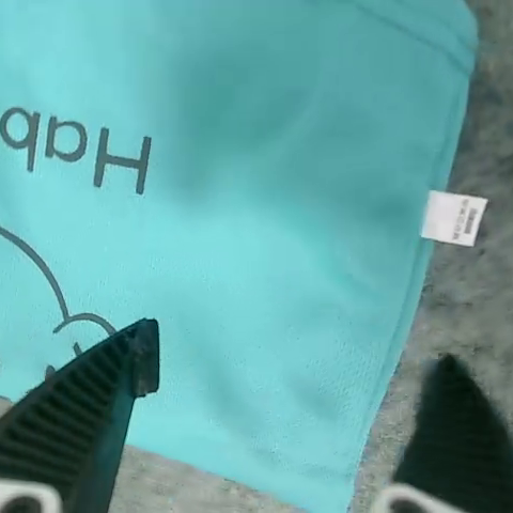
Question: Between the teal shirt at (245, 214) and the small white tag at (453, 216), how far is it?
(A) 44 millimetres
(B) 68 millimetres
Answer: B

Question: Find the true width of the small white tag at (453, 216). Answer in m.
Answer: 0.018 metres

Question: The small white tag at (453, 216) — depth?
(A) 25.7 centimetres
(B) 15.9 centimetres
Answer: B

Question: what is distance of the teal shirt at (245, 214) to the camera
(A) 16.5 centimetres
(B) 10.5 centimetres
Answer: A

